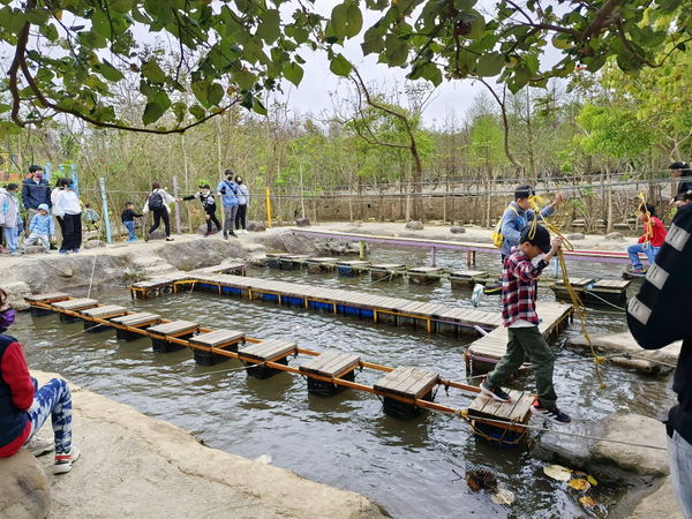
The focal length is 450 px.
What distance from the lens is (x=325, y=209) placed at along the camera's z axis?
2733 centimetres

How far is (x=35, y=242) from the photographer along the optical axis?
1241 cm

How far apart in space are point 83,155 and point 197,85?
49.4ft

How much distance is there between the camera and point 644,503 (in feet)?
10.6

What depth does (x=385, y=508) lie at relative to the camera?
3.64 metres

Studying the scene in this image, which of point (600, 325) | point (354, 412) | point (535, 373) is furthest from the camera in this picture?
point (600, 325)

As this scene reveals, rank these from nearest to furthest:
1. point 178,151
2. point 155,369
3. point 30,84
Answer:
1. point 30,84
2. point 155,369
3. point 178,151

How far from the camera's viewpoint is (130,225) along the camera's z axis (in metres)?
14.5

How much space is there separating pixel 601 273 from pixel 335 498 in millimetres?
11205

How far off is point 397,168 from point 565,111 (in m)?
10.6

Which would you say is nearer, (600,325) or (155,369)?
(155,369)

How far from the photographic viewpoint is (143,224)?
16281mm

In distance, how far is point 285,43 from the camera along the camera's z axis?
7.44 ft

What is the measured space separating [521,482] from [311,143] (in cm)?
2102

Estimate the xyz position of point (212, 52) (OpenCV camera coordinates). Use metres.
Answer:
(-0.63, -0.98, 2.13)

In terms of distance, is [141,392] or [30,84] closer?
[30,84]

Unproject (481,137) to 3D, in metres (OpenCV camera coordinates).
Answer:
(7.10, -6.37, 23.70)

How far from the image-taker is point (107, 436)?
3939mm

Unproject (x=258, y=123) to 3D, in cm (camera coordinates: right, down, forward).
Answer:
(-390, -607, 2027)

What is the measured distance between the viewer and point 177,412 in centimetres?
534

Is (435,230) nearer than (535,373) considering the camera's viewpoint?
No

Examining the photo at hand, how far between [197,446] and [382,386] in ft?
6.60

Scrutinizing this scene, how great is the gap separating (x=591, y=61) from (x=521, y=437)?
3404 millimetres
